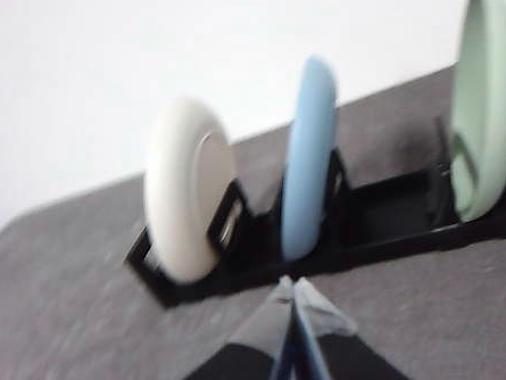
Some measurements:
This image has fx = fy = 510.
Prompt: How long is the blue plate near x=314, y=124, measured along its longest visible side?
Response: 0.176 m

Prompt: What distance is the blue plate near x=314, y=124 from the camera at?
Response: 0.401 m

